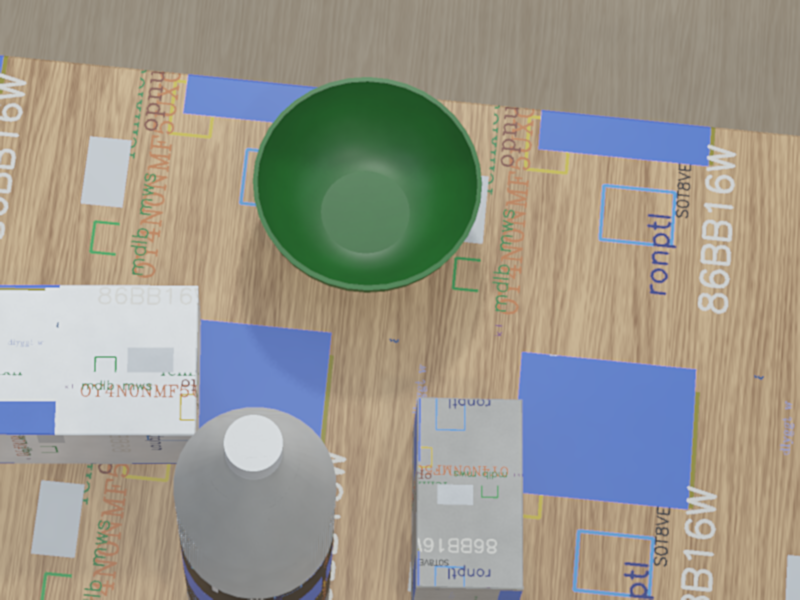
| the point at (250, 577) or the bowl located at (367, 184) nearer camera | the point at (250, 577) |
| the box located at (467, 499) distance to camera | 167 centimeters |
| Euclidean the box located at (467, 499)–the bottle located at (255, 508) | 24 centimeters |
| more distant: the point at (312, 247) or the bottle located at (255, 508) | the point at (312, 247) |
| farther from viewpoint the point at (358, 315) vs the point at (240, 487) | the point at (358, 315) |
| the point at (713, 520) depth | 175 centimeters |
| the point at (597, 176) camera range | 182 centimeters |
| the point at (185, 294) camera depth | 172 centimeters |
